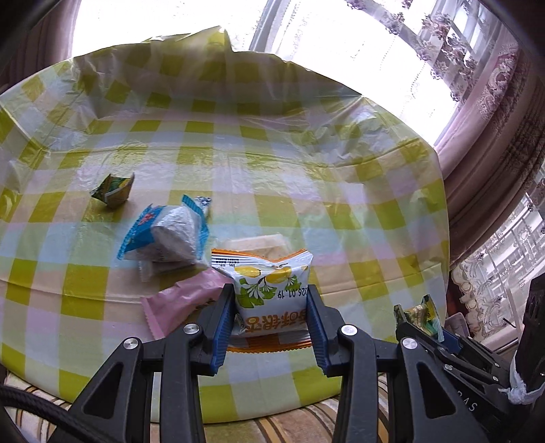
Question: What's the as-the-crow-flies distance from the spot at (131, 239) to the spot at (254, 169)?
A: 0.221m B: 0.121m
Answer: A

Question: What's the distance between the spot at (170, 148) and the spot at (413, 99)?
A: 2.032m B: 0.209m C: 0.446m D: 0.952m
Answer: D

Question: I'd like to know which is nearer the camera: the spot at (254, 169) or the spot at (413, 99).
A: the spot at (254, 169) B: the spot at (413, 99)
Answer: A

Question: Tell me how far it is between the spot at (322, 329) and the spot at (218, 184).
A: 0.242m B: 0.116m
Answer: A

Question: Which sits in front relative to the camera, the spot at (415, 138) or the spot at (322, 329)?
A: the spot at (322, 329) B: the spot at (415, 138)
Answer: A

Question: Say the depth of the spot at (170, 148).
A: 0.164m B: 0.297m C: 0.091m
Answer: B

